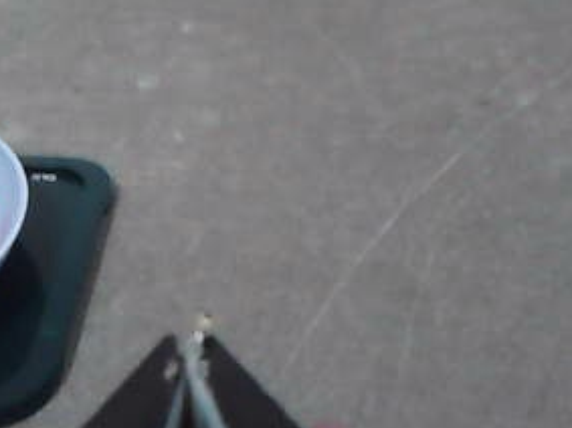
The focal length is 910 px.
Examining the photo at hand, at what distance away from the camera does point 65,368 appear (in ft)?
1.07

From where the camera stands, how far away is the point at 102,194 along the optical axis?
40.4cm

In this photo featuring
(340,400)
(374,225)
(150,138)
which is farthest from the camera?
(150,138)

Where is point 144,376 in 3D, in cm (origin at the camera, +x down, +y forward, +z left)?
(2.0, 11.3, 1.8)

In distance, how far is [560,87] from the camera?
1.755 feet

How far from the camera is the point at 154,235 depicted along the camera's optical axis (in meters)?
0.39

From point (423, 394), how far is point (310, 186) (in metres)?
0.14

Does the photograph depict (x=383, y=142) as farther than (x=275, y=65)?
No

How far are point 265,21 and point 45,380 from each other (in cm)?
34.8

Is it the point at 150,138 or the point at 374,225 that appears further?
the point at 150,138

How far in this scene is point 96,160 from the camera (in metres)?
0.44

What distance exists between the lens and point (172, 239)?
1.286 ft

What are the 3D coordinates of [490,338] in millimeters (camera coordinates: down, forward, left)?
(47, 356, -76)

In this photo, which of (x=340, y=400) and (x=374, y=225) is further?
(x=374, y=225)

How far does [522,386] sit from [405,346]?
0.04 metres

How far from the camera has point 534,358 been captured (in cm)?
34.8

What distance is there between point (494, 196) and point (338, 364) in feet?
0.46

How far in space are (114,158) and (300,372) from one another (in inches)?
6.56

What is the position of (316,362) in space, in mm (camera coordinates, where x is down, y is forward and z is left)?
(54, 337, -11)

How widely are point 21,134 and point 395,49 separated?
239 millimetres

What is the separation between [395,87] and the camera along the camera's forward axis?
0.53 metres

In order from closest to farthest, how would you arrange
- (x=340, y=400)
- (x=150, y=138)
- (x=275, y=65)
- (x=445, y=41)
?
1. (x=340, y=400)
2. (x=150, y=138)
3. (x=275, y=65)
4. (x=445, y=41)

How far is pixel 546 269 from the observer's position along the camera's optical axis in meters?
0.39
